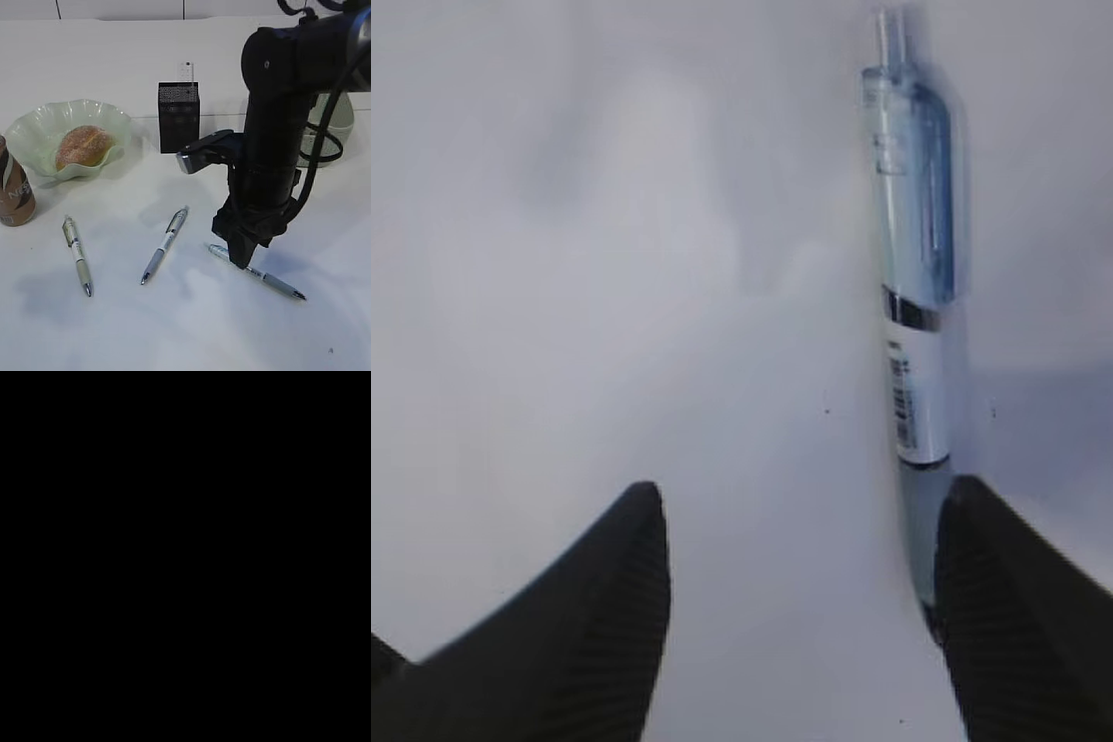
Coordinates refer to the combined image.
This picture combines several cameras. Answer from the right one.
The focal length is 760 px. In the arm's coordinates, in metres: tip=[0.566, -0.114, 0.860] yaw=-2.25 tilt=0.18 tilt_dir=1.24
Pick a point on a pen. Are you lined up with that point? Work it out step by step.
Pen: at (917, 330)
Where the gripper would land: (833, 343)
Offset right in the image ≈ 0.018 m
Offset up in the image ≈ 0.009 m
Image right, in the arm's axes = (cos(yaw), sin(yaw)) = (cos(-2.25), sin(-2.25)) = (-0.628, -0.778)
Image up, in the arm's axes = (-sin(yaw), cos(yaw)) = (0.778, -0.628)
Move = offset right * image right + offset up * image up = 0.018 * (-0.628, -0.778) + 0.009 * (0.778, -0.628) = (-0.004, -0.020) m
New position = tip + move = (0.566, -0.114) + (-0.004, -0.020) = (0.562, -0.134) m
Distance to move = sqrt((-0.004)^2 + (-0.020)^2) = 0.02040 m
Lined up (within 0.02 m)? 0.02040 >= 0.02, so no
